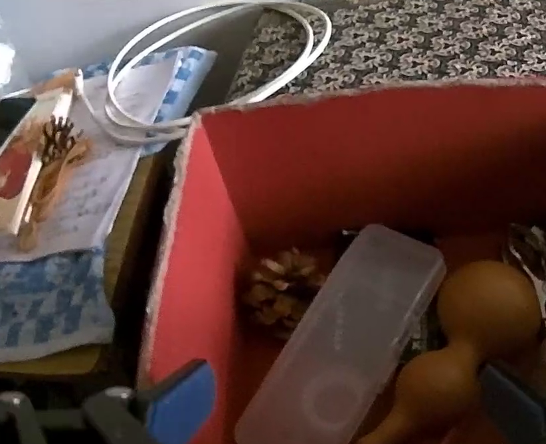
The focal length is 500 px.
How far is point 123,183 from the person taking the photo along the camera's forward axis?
42.7cm

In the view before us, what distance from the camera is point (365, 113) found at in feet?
0.796

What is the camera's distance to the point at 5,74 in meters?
0.622

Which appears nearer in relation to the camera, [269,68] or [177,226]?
[177,226]

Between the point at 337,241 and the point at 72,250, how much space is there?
226 millimetres

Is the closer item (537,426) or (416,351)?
(537,426)

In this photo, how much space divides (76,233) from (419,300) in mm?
295

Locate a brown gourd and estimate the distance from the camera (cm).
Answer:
[462, 337], 22.8 cm

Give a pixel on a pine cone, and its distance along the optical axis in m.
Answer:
(281,289), 0.272 m

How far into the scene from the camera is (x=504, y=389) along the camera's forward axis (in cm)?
10.9

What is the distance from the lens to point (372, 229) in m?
0.265

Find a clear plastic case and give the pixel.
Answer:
(346, 344)

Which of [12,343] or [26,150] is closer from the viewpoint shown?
[12,343]

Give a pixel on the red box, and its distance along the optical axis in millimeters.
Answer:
(220, 231), 266 millimeters

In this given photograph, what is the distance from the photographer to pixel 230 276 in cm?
27.6

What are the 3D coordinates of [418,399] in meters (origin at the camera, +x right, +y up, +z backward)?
(0.067, -0.084, -0.215)

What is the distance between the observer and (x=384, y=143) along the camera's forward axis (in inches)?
10.09

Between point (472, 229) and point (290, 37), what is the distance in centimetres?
32.3

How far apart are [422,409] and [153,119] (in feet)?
1.240

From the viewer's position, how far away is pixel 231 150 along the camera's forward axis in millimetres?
263

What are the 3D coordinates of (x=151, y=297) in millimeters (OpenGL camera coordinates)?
(-45, -27, -175)
